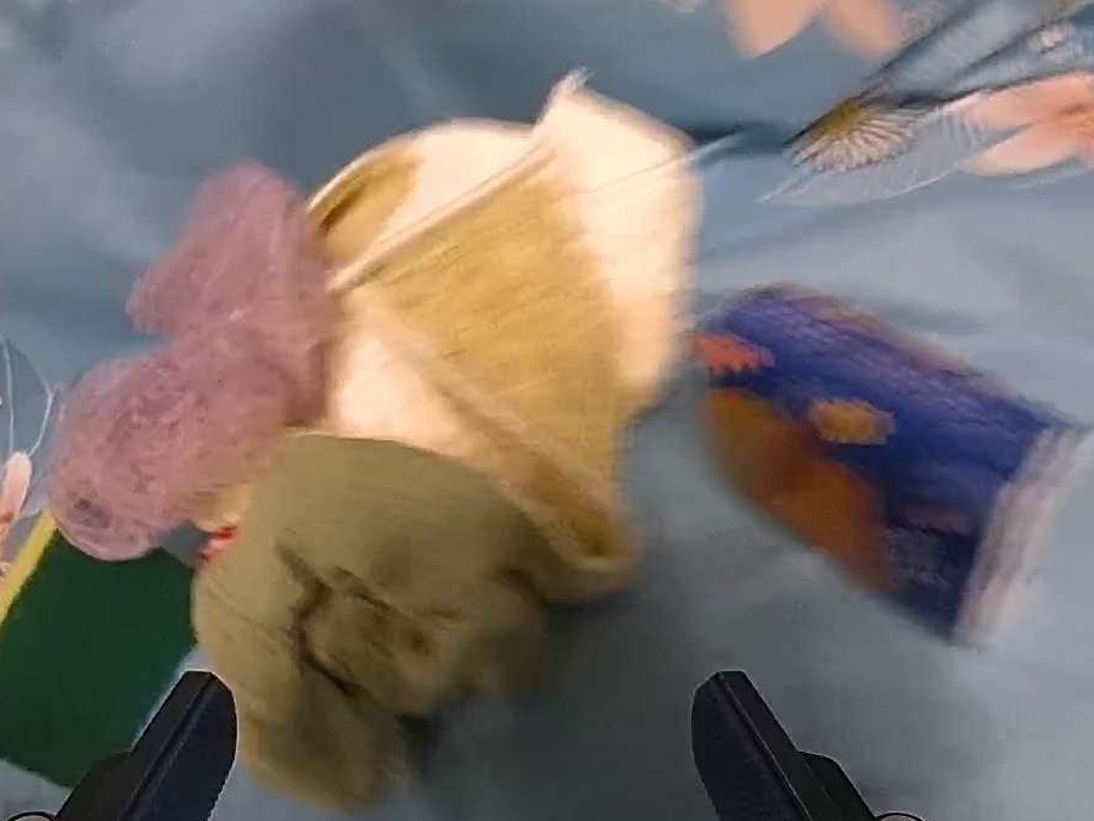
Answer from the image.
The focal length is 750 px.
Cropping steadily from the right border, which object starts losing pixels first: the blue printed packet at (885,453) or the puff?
the blue printed packet
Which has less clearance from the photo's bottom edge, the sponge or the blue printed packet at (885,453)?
the sponge
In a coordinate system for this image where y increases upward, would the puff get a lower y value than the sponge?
no
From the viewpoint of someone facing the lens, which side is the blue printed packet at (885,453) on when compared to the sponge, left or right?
left
